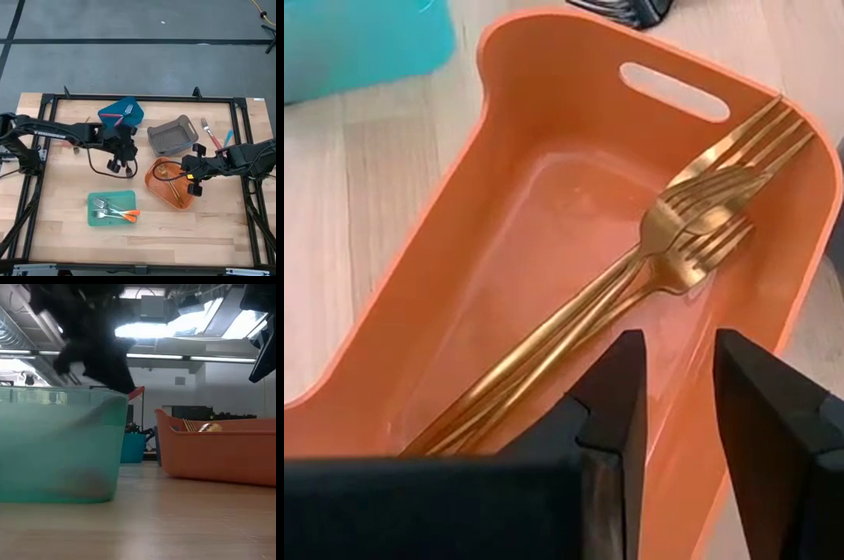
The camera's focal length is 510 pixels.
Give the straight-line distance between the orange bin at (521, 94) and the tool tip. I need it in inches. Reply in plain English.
From the end effector fingertips to the orange bin at (521, 94) it is 6.1 in.
